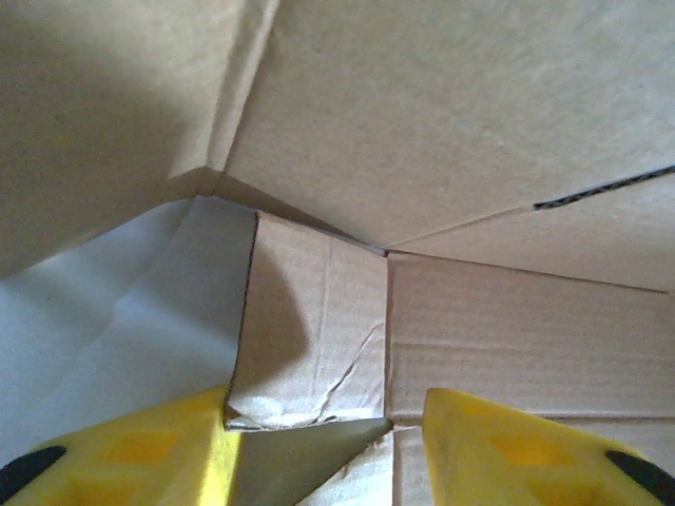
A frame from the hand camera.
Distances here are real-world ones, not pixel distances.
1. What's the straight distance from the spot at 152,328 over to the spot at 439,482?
My estimate is 7.1 centimetres.
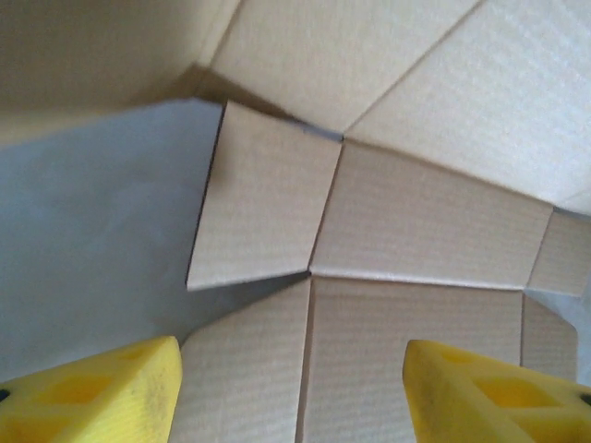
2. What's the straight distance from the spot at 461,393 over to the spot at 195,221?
My estimate is 9.9 centimetres.
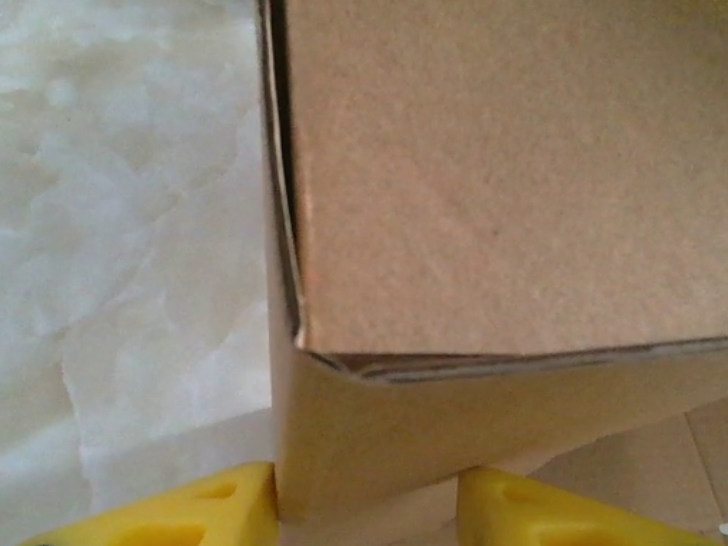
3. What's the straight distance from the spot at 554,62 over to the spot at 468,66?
My estimate is 1.2 centimetres.
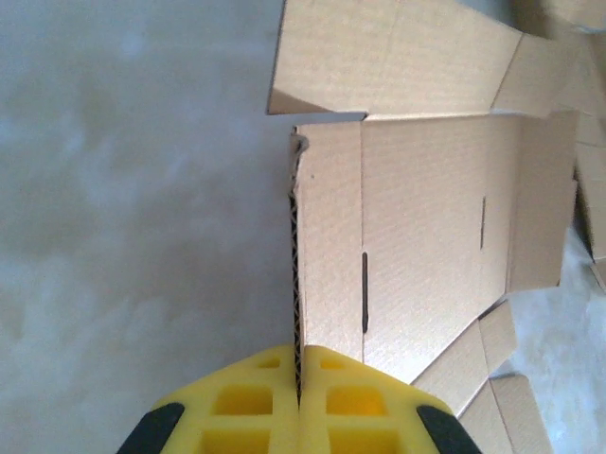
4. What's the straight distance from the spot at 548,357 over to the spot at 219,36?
My estimate is 38.5 centimetres.
